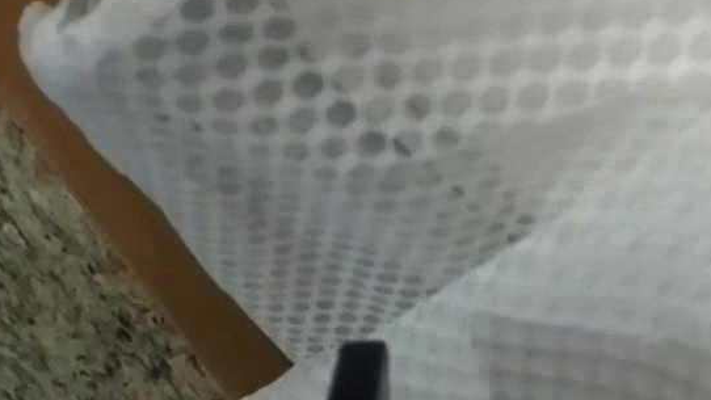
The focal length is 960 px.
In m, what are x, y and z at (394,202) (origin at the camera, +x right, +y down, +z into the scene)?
(0.008, 0.001, 0.193)

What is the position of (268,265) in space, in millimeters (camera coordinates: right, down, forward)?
(-19, 15, 222)

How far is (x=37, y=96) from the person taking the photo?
0.28 meters

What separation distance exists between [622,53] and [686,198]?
0.095 feet

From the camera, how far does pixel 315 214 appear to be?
0.20 metres

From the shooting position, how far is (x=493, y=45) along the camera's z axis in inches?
6.74

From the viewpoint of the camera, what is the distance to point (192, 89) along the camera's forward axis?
0.594ft

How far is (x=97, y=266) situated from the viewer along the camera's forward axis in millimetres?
371

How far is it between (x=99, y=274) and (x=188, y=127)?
0.658 feet

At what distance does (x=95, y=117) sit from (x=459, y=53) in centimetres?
7.1

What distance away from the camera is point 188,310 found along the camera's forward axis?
0.28 m

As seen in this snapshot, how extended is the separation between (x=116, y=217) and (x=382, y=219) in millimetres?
109

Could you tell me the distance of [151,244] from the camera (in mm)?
282

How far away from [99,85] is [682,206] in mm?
106

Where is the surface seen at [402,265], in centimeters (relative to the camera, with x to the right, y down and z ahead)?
(1.0, 1.4, 20.7)

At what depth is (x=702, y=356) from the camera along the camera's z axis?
0.506 ft

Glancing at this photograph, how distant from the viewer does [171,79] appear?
0.18m

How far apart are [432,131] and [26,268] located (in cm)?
26.9
